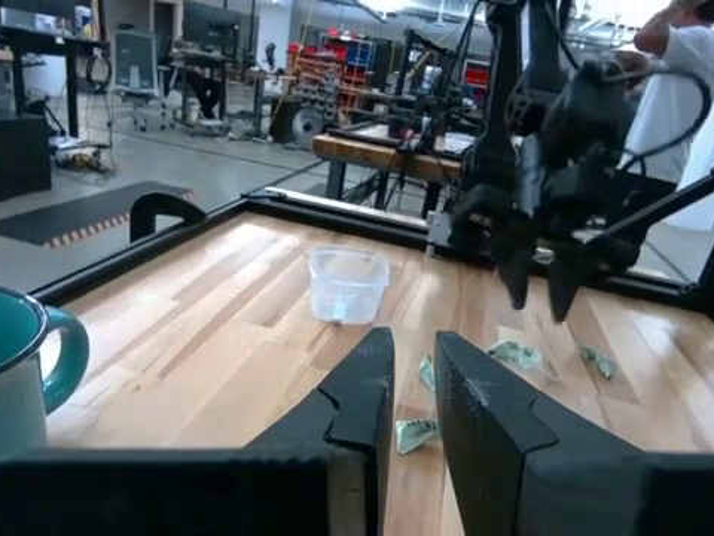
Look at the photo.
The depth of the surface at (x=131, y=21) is 4.732 metres.
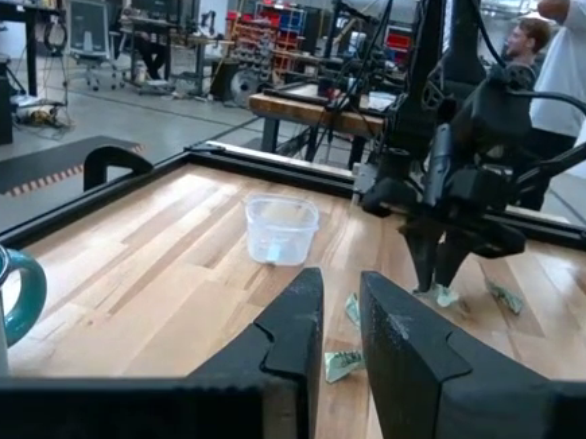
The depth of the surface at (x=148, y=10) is 4.739 metres.
